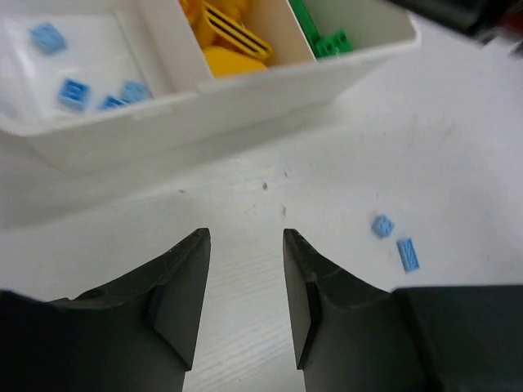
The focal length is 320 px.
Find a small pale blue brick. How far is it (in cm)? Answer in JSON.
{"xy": [405, 247], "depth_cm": 31.5}
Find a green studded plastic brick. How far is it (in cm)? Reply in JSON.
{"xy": [333, 45], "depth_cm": 27.5}
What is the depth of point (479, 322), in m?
0.032
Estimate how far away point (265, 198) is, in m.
0.270
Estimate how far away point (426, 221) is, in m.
0.339
